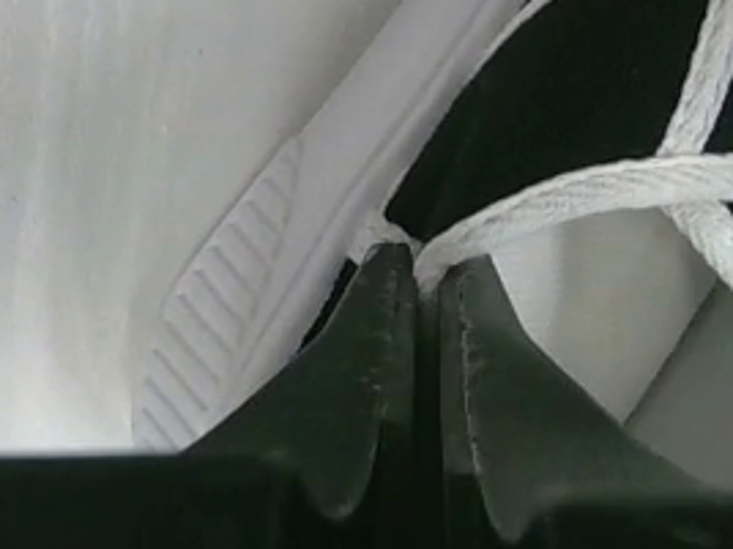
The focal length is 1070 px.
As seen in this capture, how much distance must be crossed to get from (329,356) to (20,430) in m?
0.11

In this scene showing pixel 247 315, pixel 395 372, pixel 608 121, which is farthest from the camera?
pixel 247 315

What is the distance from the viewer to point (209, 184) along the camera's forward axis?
0.19 m

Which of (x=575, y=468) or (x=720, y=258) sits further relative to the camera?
(x=720, y=258)

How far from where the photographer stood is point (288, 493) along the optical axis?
40 millimetres

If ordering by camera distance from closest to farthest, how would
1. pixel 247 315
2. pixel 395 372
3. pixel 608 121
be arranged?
pixel 395 372, pixel 608 121, pixel 247 315

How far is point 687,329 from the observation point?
169 mm

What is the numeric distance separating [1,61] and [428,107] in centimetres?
7.2

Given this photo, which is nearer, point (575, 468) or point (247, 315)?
point (575, 468)

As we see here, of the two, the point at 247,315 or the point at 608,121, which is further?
the point at 247,315

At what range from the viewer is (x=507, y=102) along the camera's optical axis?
13.5 cm

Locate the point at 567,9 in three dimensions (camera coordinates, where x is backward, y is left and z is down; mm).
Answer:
(-136, -26, -35)

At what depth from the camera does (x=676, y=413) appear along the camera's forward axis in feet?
0.54

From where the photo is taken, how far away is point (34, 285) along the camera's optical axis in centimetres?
18.5

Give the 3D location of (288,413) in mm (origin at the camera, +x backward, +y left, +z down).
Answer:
(-91, 6, 11)

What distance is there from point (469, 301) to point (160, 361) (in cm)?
8.0

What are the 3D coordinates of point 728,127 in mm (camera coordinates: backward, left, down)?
(-132, -46, -19)

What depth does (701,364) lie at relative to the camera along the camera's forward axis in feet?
0.54

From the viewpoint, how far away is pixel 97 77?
0.18m

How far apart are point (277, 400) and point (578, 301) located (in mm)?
79

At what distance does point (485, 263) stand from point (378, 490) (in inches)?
2.60

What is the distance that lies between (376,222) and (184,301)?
0.05 meters

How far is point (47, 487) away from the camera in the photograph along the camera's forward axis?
36mm
